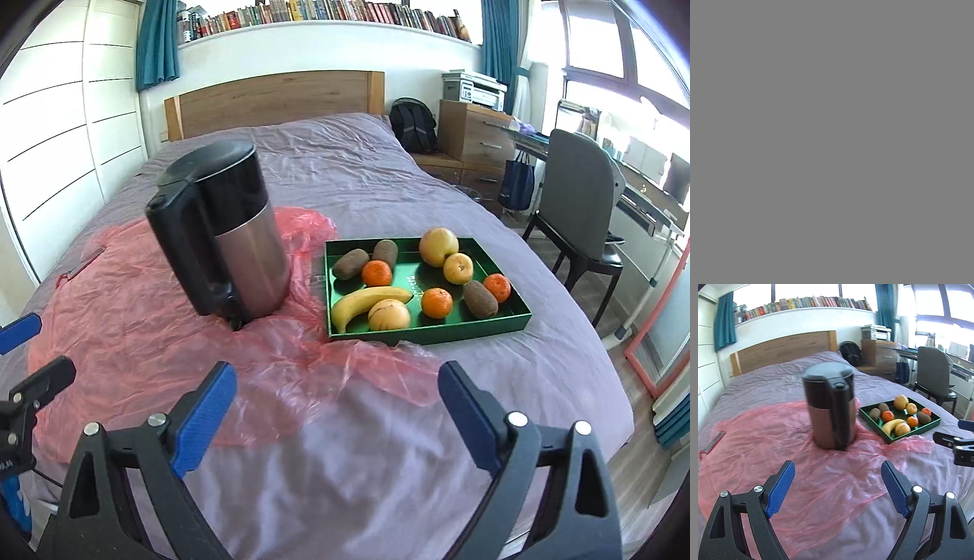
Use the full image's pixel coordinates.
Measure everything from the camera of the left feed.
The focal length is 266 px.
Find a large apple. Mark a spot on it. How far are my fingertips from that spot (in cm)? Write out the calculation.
Where the fingertips would meet: pixel (339, 362), depth ≈ 12.9 cm
Large apple: pixel (438, 247), depth ≈ 40.6 cm
Forward = object depth - fingertip depth = 40.6 - 12.9 = 27.7 cm
Right of the fingertips ≈ 16.5 cm
Down from the fingertips ≈ -10.5 cm
Total distance = √(forward² + right² + down²) = √(27.7² + 16.5² + (-10.5)²) = 33.9 cm
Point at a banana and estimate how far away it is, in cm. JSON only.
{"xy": [366, 302], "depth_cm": 34.6}
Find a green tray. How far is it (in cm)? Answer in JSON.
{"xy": [432, 334], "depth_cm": 30.6}
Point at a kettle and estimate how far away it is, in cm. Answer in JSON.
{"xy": [224, 241], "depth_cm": 27.6}
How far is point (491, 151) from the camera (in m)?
1.410
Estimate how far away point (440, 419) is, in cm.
23.2
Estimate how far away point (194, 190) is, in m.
0.219
